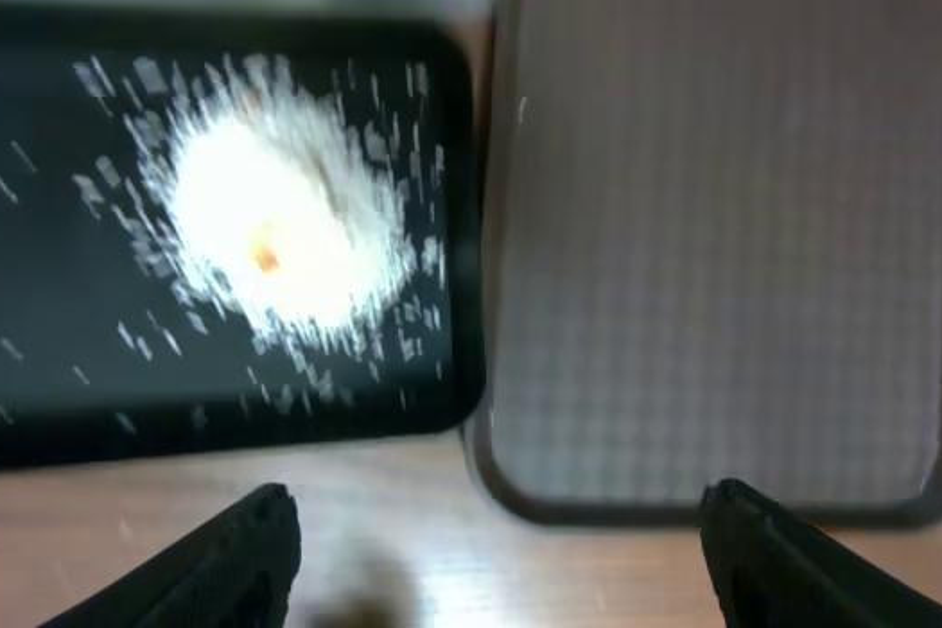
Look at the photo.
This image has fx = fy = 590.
(1) Which way is the black tray located at x=26, y=359, left or right of the gripper jaws? Tell me briefly.
Solution: left
(2) If we only count the gripper's forward direction, how far is the black tray located at x=26, y=359 from the fingertips (centimeters)? Tell me briefly.
Solution: Around 14.4 cm to go.
